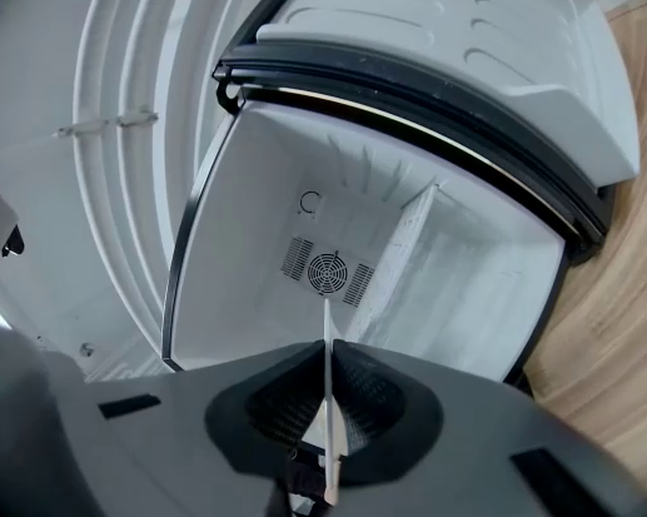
(1) distance from camera to the spot at pixel (x=247, y=240) in metres? Leave out the unit.
Solution: 0.305
(2) Is the spot at pixel (x=384, y=140) or is the spot at pixel (x=174, y=272) the farther one from the camera?
Solution: spot at pixel (x=174, y=272)
(3) From the camera's viewpoint, is the spot at pixel (x=298, y=198) closer in than the spot at pixel (x=363, y=160)?
Solution: No.
(4) Compare the spot at pixel (x=499, y=159) with the spot at pixel (x=305, y=88): which one is closer to the camera?
Solution: spot at pixel (x=499, y=159)
